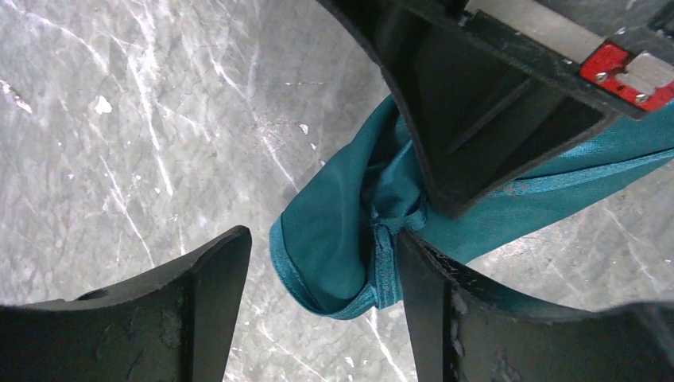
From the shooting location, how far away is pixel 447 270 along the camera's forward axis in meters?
0.095

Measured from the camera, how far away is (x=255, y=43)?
0.175 metres

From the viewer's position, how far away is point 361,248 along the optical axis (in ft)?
0.511

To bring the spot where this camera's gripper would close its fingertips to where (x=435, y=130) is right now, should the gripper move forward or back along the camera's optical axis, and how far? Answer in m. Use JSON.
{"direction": "back", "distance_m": 0.024}

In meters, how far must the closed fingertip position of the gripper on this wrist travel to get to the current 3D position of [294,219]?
0.022

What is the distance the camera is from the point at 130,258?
0.245m

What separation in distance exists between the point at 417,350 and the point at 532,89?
0.088m

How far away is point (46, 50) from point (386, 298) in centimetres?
25.6

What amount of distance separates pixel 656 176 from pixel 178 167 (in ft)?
0.788

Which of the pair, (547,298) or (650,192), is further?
(547,298)

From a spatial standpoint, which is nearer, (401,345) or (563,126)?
(563,126)

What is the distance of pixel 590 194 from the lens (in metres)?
0.143

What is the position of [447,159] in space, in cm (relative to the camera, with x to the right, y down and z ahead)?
(4.3, -1.3, 13.3)

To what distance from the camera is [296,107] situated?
0.583 ft

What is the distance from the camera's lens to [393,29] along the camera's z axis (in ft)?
0.315

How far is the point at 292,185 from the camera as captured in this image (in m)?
0.191

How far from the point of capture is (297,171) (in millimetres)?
188

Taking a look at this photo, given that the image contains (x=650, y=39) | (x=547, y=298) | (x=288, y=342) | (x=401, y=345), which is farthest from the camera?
(x=288, y=342)

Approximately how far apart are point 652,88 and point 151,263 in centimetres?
26.9

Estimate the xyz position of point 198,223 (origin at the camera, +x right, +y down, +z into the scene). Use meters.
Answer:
(-0.088, 0.019, 0.218)

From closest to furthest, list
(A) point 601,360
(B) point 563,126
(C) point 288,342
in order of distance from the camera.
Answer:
(A) point 601,360 → (B) point 563,126 → (C) point 288,342

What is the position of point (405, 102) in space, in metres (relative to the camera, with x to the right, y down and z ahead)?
(0.023, -0.030, 0.115)

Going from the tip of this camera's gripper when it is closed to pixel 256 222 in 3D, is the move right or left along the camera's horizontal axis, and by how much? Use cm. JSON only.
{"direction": "left", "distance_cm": 4.1}

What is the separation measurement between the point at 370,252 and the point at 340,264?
0.015 metres

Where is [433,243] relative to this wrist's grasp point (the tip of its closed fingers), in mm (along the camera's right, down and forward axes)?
(53, 6, 15)

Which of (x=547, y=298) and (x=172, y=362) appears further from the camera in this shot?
(x=547, y=298)
